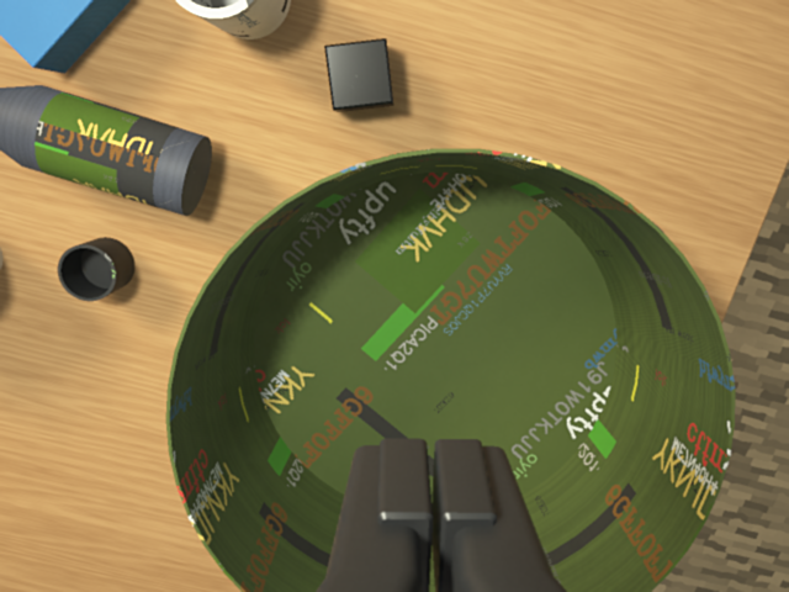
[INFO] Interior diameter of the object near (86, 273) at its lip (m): 0.03 m
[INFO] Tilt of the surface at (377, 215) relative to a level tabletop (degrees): 0 deg
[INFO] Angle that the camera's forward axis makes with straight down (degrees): 14 deg
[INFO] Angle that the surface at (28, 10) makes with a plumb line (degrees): 90 deg
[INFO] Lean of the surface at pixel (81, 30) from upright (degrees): 0 deg
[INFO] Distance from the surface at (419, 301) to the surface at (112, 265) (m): 0.18 m
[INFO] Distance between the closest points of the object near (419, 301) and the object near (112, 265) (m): 0.07 m
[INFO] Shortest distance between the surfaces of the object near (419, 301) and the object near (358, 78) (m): 0.03 m
